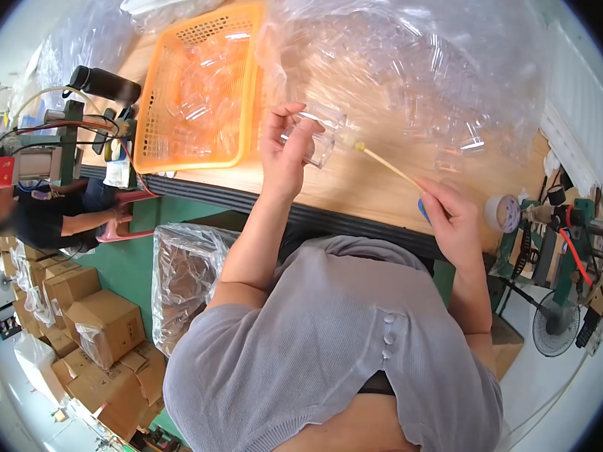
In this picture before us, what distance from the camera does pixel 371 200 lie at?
44.6 centimetres

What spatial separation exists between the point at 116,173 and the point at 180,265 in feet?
1.329

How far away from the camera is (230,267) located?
1.178 ft

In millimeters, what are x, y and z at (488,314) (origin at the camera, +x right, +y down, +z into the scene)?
(310, 142, 266)

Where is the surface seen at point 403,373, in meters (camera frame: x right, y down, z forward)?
(0.098, 0.139, 0.170)

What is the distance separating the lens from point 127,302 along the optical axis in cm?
172.5

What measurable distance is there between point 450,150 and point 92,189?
55.54 inches

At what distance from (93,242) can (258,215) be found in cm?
128.0

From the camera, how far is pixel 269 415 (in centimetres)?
13.9

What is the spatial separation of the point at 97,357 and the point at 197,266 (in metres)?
1.607

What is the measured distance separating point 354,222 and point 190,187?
0.382 metres

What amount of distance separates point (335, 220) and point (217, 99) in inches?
15.24

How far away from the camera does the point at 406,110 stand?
0.390m

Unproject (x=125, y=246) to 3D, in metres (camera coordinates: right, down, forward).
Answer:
(-1.498, 0.169, 1.549)

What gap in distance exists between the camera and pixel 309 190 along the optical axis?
471 mm

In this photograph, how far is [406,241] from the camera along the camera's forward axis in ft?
1.419

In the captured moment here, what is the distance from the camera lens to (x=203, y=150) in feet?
1.573

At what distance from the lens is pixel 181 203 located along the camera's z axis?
128.8cm
